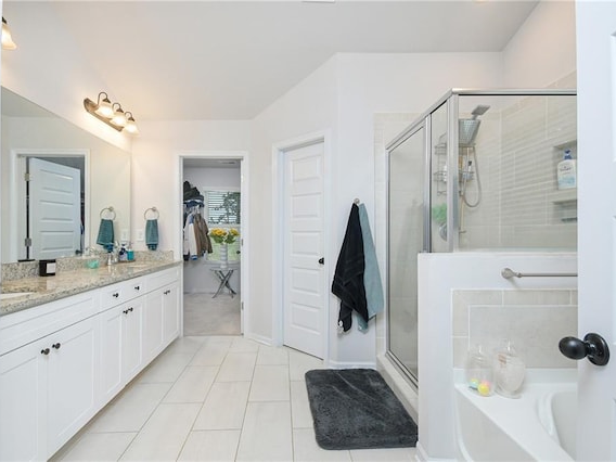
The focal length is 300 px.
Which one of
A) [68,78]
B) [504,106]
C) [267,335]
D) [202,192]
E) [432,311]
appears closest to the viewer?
[432,311]

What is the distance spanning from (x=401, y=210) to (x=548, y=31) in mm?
1643

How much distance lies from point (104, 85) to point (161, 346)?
2541 mm

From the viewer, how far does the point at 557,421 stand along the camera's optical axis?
134 cm

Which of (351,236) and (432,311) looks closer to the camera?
(432,311)

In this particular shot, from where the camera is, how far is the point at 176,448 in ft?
5.21

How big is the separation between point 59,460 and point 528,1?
166 inches

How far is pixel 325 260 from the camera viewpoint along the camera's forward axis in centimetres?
267

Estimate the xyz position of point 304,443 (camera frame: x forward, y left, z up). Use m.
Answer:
(1.66, 0.02, -1.17)

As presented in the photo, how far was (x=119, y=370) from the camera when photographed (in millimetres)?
1983

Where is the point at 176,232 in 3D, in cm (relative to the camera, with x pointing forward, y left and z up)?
(333, 148, -2)

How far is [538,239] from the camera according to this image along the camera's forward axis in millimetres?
1735

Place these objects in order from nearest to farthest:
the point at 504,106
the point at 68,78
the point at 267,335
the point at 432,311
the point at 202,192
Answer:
the point at 432,311, the point at 504,106, the point at 68,78, the point at 267,335, the point at 202,192

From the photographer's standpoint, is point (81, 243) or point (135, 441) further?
point (81, 243)

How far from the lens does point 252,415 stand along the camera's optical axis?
1.89 m

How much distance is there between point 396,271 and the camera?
248cm

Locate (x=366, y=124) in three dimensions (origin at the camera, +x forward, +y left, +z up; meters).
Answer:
(2.63, -0.50, 0.93)

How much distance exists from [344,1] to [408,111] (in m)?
0.99

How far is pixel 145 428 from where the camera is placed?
1749 mm

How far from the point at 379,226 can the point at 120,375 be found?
7.27ft

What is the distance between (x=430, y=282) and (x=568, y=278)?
67 centimetres

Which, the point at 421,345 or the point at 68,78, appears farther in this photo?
the point at 68,78

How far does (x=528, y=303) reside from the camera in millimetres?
1490
